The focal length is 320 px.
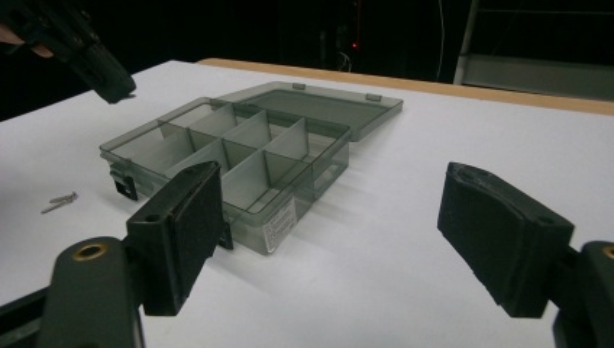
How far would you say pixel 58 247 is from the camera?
24.5 centimetres

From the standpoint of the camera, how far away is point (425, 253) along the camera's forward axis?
8.39 inches

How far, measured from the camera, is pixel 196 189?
0.08 m

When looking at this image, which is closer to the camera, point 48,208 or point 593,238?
point 593,238

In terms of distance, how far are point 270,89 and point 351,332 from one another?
38.7 centimetres

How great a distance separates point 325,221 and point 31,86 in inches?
40.07

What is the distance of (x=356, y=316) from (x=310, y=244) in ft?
0.20

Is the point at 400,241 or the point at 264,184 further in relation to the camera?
the point at 264,184

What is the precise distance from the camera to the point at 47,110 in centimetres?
47.5

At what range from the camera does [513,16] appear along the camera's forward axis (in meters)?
1.41

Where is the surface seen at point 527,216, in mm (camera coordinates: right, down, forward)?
(50, 9, 70)

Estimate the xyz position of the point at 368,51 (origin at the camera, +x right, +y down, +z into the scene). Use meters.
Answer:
(0.365, -0.716, 1.817)

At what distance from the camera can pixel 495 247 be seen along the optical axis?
0.08m

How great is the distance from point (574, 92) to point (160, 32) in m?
1.69

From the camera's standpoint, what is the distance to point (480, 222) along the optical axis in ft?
0.28

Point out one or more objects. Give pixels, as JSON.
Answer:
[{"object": "box", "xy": [239, 155]}]

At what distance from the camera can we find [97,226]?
0.26 metres

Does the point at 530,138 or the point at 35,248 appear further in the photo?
the point at 530,138
